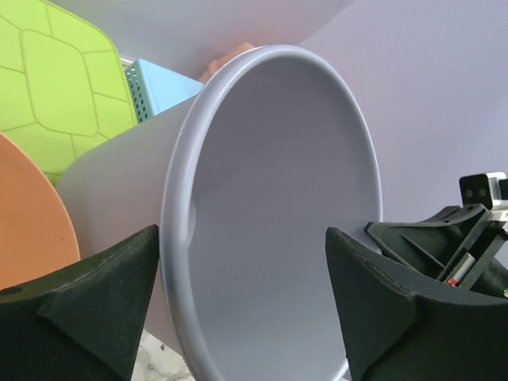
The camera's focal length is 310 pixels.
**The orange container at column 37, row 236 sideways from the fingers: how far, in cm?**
That's 15.2 cm left.

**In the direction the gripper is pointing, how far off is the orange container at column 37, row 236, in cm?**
3.9 cm forward.

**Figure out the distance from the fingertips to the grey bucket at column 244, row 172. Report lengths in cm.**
17.2 cm from the fingertips.

